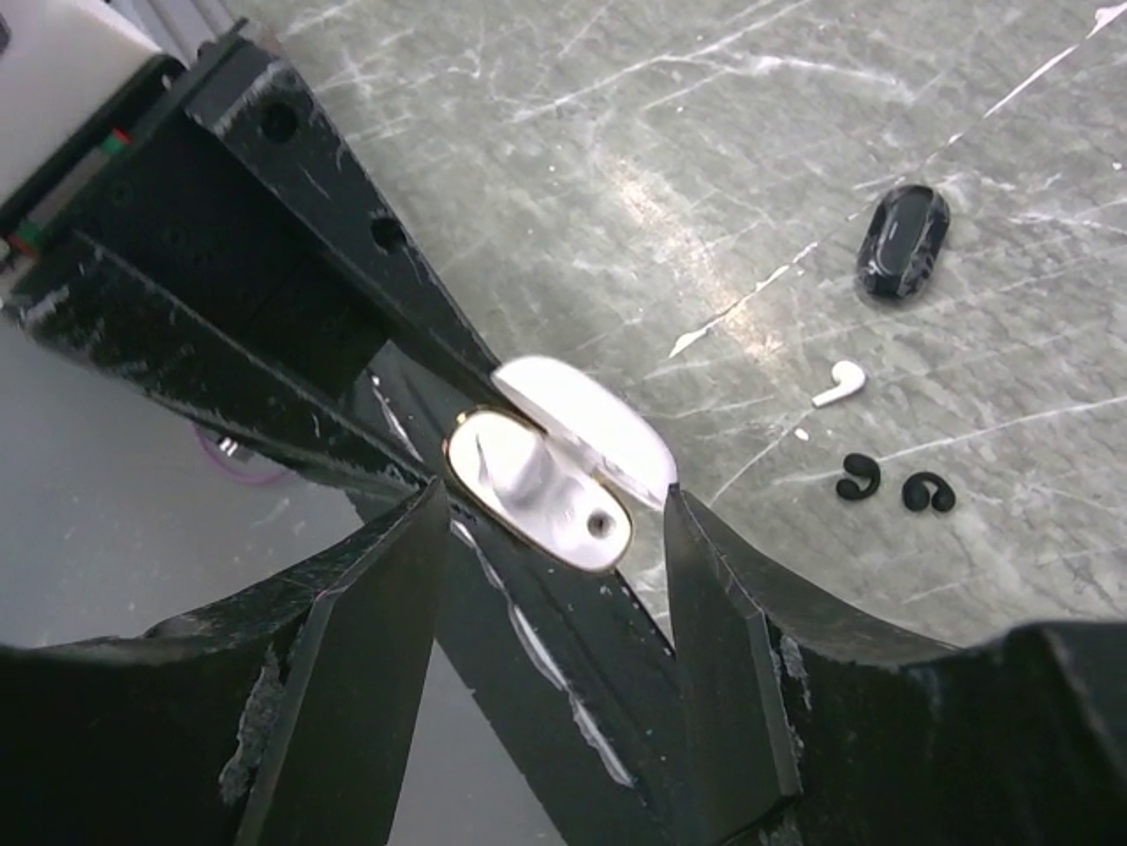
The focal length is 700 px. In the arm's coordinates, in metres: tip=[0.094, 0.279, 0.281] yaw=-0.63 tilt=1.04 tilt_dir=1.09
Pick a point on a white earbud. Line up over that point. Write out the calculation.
White earbud: pixel (847, 374)
Spot straight below the gripper: (578, 507)
Error right in the image ≈ 0.096 m
Error up in the image ≈ 0.081 m
Image right, in the arm's axes = (cos(yaw), sin(yaw)) = (cos(-0.63), sin(-0.63)) = (0.808, -0.589)
Image up, in the arm's axes = (-sin(yaw), cos(yaw)) = (0.589, 0.808)
Move = error right * image right + error up * image up = 0.096 * (0.808, -0.589) + 0.081 * (0.589, 0.808) = (0.125, 0.009) m
Goal = tip + move = (0.094, 0.279) + (0.125, 0.009) = (0.219, 0.288) m
Distance to move = sqrt(0.125^2 + 0.009^2) = 0.125 m
Lined up before the move (within 0.02 m)? 0.125 >= 0.02, so no
